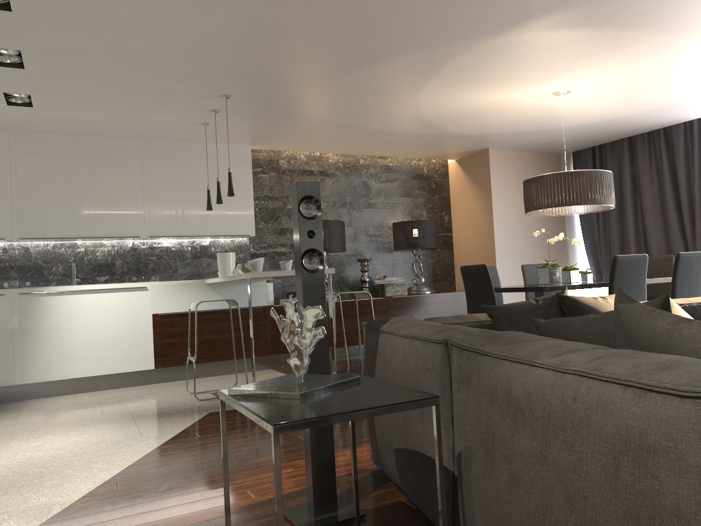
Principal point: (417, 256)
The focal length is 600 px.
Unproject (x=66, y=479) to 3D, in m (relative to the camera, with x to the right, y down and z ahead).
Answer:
(-1.71, 1.08, 2.94)

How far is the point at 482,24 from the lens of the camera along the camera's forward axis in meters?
3.92

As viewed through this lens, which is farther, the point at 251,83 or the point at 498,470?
the point at 251,83

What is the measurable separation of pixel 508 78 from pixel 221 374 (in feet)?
13.3

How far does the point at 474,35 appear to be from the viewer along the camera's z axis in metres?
4.08

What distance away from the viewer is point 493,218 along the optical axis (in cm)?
769

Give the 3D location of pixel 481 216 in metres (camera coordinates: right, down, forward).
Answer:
(0.85, -0.53, 7.91)

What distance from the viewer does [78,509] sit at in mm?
2514

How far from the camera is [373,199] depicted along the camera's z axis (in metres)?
7.94

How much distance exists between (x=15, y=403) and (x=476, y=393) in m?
5.23

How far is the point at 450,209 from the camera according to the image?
28.0 ft

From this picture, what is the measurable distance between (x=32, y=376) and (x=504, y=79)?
193 inches

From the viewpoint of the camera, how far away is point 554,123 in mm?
6650

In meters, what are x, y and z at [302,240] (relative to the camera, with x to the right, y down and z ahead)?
(-0.43, -0.06, 2.27)

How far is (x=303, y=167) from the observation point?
750 centimetres

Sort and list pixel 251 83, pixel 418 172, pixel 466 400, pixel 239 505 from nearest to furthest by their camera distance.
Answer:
pixel 466 400 → pixel 239 505 → pixel 251 83 → pixel 418 172

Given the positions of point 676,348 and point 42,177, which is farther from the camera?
point 42,177

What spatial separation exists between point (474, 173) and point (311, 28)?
444 centimetres

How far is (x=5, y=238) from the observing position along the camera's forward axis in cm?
563

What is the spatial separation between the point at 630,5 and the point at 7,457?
4556 millimetres

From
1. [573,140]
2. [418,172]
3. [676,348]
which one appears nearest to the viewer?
[676,348]

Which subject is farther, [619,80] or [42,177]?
[42,177]

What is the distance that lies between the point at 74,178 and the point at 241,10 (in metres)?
3.45
